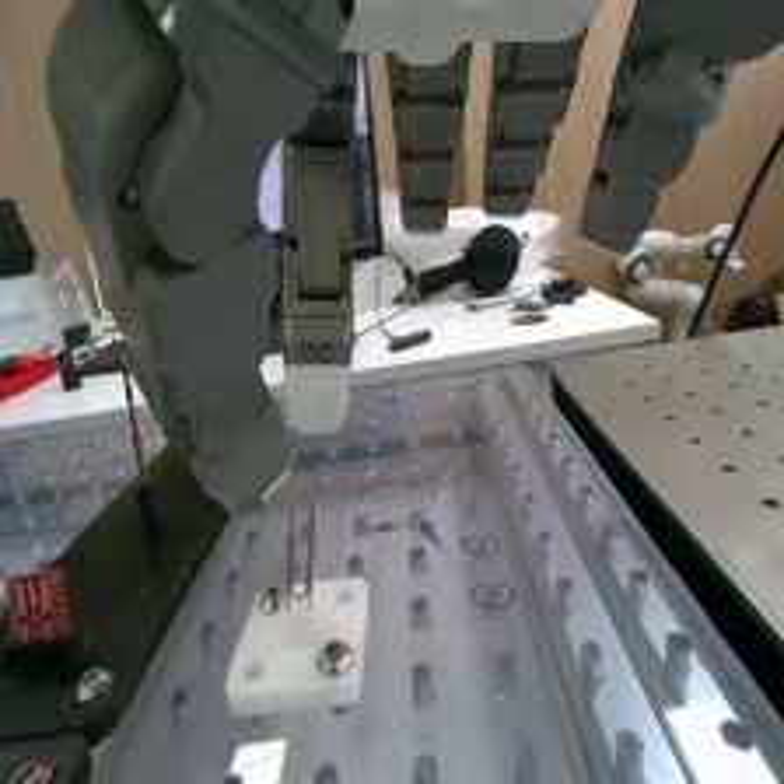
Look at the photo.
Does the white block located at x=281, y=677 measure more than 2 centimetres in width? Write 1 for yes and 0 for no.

1

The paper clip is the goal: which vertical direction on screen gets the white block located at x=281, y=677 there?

up

